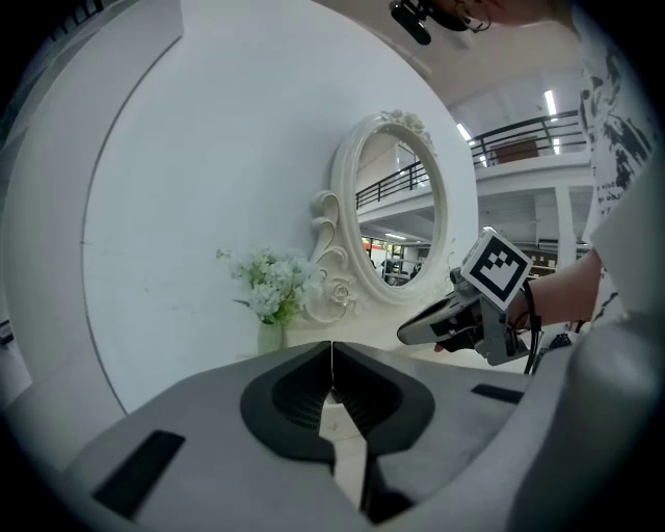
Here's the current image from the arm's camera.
Is pixel [420, 147] farther from the camera than pixel [350, 335]? Return a boolean.
true
Which is farther away in this picture, pixel [326, 140] or pixel [347, 399]?
pixel [326, 140]
how far is pixel [325, 292] from pixel [272, 155] in real life
about 0.368 meters
Depth to pixel [325, 292], please.
about 0.368 meters
What is the depth value of pixel [360, 247]?
about 0.385 meters
Find the depth of pixel [272, 155].
about 0.336 meters
